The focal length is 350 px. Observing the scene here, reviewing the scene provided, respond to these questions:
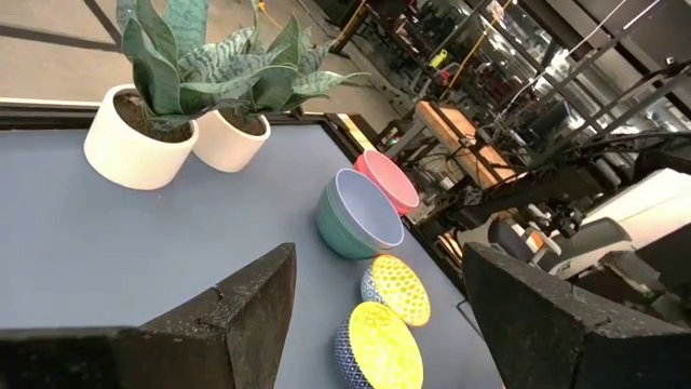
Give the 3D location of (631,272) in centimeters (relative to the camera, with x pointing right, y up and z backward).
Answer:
(29.0, -7.7, -35.5)

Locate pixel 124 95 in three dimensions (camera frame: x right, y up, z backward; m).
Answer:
(-0.246, 0.112, -0.380)

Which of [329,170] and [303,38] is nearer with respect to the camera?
[303,38]

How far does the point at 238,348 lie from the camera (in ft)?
0.210

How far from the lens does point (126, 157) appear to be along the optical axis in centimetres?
36.3

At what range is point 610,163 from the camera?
1.755 feet

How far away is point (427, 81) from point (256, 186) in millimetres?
3848

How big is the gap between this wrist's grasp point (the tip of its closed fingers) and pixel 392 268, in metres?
0.458

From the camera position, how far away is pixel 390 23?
403.6cm

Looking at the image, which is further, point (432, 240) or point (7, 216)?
point (432, 240)

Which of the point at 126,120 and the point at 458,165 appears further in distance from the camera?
the point at 458,165

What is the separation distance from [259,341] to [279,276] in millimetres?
16

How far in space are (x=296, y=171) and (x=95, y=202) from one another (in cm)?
34.2

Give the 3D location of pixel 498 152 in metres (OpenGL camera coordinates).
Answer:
(0.990, 0.298, -2.306)

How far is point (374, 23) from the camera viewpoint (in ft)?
13.888

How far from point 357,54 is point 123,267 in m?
4.522

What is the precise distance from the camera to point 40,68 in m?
1.425

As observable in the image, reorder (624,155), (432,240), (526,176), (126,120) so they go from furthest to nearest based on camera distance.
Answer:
(432,240) → (526,176) → (624,155) → (126,120)

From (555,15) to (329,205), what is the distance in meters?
4.269

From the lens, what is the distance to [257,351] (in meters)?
0.073

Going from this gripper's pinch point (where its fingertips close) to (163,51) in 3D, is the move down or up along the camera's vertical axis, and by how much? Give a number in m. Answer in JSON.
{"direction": "up", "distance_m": 0.147}

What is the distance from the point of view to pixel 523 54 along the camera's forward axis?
3704mm

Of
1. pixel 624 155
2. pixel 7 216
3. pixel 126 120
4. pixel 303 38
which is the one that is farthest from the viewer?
pixel 624 155

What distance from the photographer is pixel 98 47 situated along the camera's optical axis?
175.0cm

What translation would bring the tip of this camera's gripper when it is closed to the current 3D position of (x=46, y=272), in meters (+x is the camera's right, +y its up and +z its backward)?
(-0.258, -0.042, -0.174)

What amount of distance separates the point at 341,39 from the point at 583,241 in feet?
11.509

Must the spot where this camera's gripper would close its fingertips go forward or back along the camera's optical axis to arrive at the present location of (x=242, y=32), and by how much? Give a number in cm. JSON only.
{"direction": "forward", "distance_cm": 24.3}
